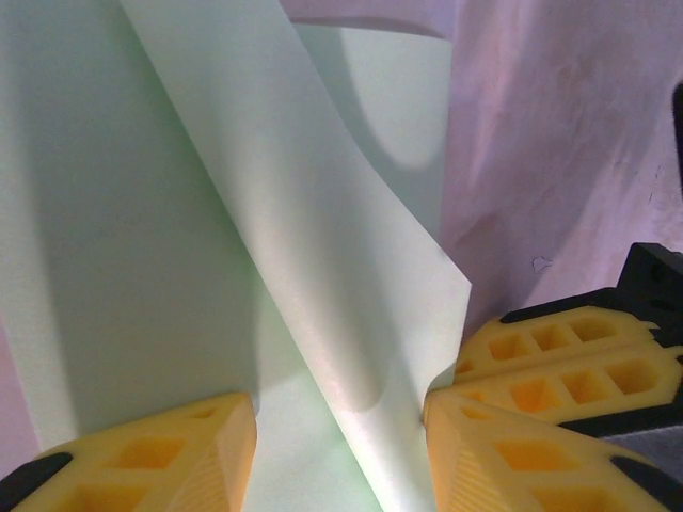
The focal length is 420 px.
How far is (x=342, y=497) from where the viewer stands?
122 millimetres

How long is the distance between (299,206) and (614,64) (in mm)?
155

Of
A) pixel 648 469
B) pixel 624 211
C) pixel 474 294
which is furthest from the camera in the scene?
pixel 624 211

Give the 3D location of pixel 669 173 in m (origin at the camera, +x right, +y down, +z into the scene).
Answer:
(0.188, -0.048, 0.232)

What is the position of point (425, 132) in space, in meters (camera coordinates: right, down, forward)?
(0.023, -0.032, 0.106)

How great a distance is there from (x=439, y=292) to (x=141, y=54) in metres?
0.079

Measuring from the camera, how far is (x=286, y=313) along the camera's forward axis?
0.287 feet

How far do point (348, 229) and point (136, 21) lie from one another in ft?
0.160

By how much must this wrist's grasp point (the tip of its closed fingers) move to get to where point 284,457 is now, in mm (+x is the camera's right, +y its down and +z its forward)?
(-13, 15, 10)

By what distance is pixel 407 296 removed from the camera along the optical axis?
3.85 inches

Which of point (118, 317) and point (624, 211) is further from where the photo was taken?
point (624, 211)

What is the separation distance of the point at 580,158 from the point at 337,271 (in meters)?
0.129

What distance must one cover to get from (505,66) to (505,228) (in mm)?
50

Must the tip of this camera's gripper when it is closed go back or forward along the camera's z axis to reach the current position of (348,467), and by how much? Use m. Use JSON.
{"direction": "forward", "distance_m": 0.026}

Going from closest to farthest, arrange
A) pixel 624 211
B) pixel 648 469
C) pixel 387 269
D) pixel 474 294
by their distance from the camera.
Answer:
1. pixel 648 469
2. pixel 387 269
3. pixel 474 294
4. pixel 624 211

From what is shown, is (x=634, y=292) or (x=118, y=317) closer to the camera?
(x=118, y=317)

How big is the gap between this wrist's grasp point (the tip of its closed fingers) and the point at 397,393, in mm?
18

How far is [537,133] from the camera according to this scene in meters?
0.138

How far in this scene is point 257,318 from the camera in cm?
8.9

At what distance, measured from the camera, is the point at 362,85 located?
0.297ft

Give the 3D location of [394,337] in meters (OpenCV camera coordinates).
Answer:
(0.014, 0.018, 0.100)

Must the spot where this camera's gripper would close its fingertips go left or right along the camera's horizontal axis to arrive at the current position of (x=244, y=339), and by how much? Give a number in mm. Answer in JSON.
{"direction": "left", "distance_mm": 20}

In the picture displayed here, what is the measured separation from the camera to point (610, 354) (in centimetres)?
10.9

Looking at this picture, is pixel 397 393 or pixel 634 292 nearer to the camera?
pixel 397 393

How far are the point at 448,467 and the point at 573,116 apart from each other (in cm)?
13.3

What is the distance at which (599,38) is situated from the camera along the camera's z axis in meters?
0.148

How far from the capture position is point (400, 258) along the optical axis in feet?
0.308
